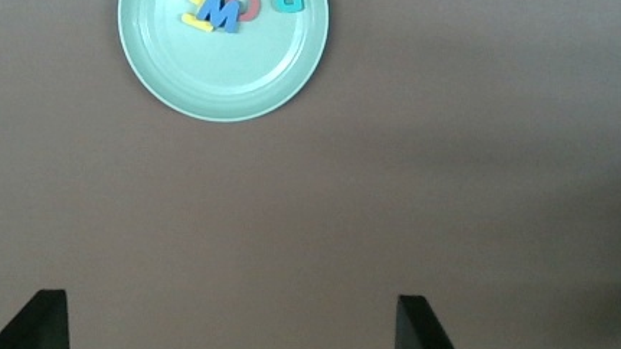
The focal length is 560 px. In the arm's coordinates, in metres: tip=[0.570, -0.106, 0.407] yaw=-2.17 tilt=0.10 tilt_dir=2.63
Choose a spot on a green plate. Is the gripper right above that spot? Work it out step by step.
Green plate: pixel (216, 75)
Spot straight below the gripper: (254, 98)
Gap right in the image ~ -0.037 m
Gap up in the image ~ 0.022 m
Image right, in the arm's axes = (cos(yaw), sin(yaw)) = (cos(-2.17), sin(-2.17)) = (-0.564, -0.826)
Image up, in the arm's axes = (-sin(yaw), cos(yaw)) = (0.826, -0.564)
Move = gap right * image right + gap up * image up = -0.037 * (-0.564, -0.826) + 0.022 * (0.826, -0.564) = (0.039, 0.018) m
New position = tip + move = (0.570, -0.106) + (0.039, 0.018) = (0.609, -0.088) m
Length of the move = sqrt(0.039**2 + 0.018**2) = 0.043 m
Lined up (within 0.02 m)? 0.043 >= 0.02, so no
